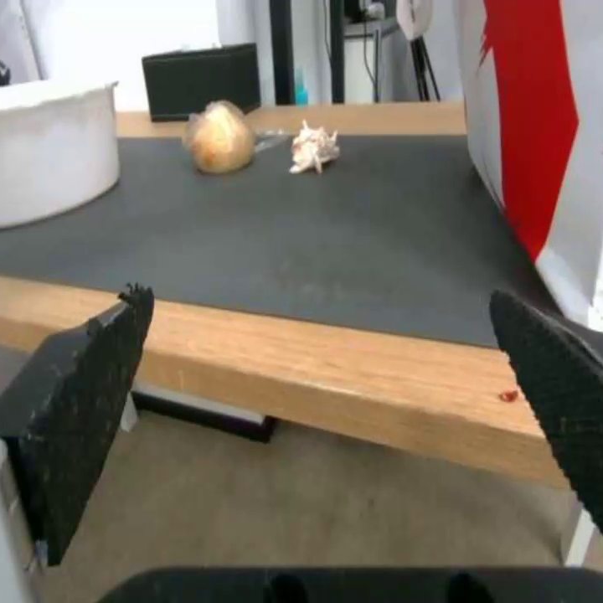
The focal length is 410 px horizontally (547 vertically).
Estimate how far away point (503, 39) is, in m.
0.241
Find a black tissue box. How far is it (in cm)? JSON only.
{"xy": [182, 80], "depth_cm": 79.8}
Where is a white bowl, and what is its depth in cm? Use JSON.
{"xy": [9, 156], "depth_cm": 39.8}
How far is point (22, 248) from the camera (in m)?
0.404
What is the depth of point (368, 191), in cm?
42.8
